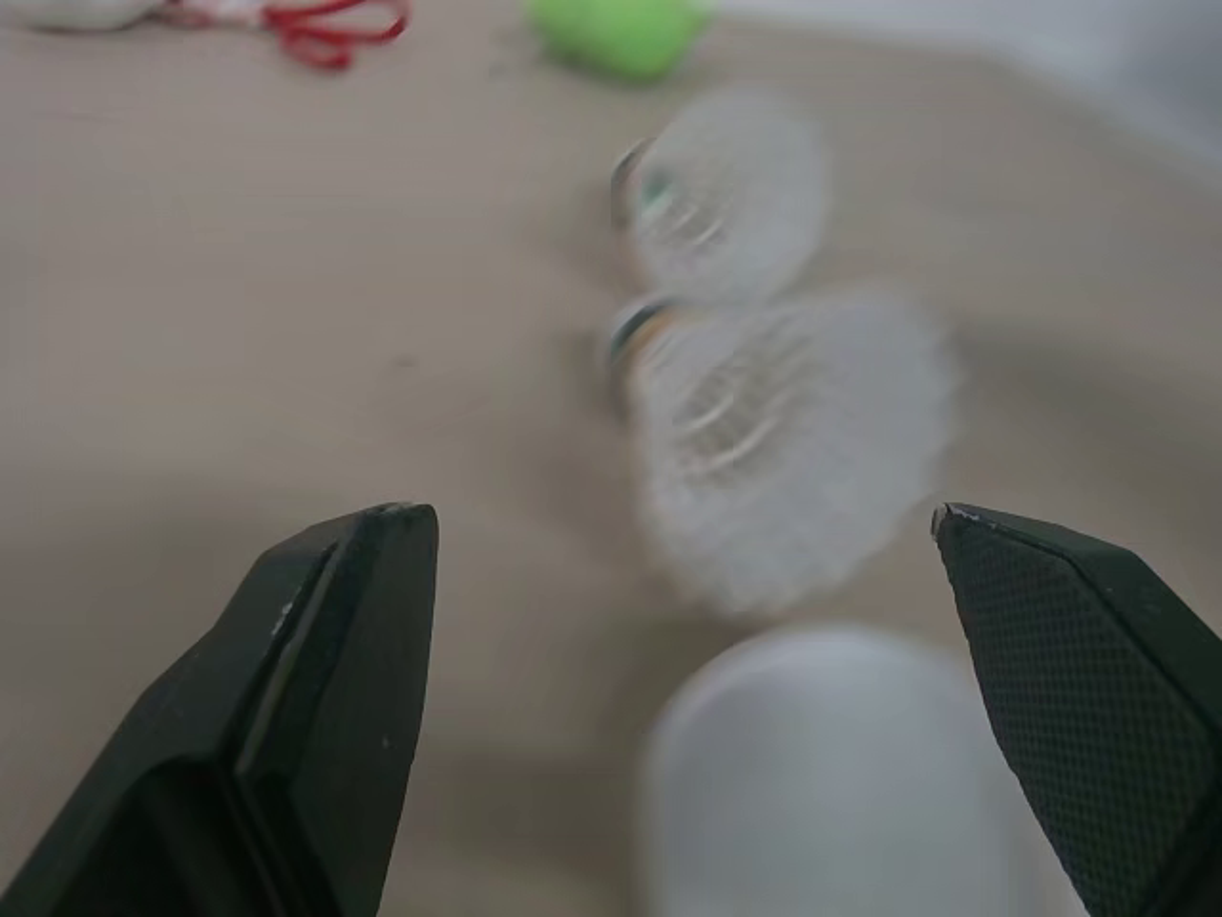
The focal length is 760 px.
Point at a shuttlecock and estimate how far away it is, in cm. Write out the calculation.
Position in the image: (791, 421)
Edges: (779, 303), (787, 608)
Size in the image = sqrt((787 - 779)^2 + (608 - 303)^2) = 305 px
Actual size: about 6.8 cm
Depth = focal length * actual size / size in the image = 760 * 6.8 / 305 = 16.9 cm
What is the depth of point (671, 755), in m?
0.12
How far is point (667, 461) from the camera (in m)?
0.17
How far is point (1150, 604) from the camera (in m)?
0.07
